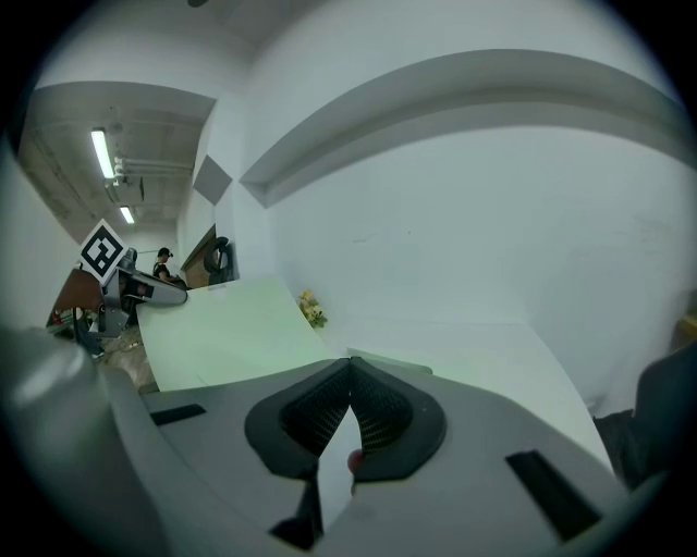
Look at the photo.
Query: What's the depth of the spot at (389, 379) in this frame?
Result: 7.7 centimeters
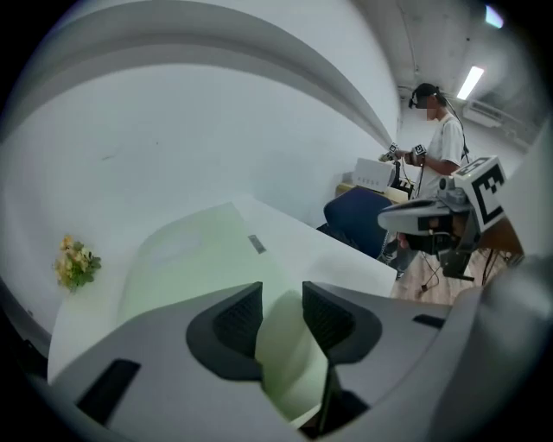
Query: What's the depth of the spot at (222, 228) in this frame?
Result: 38.0 centimeters
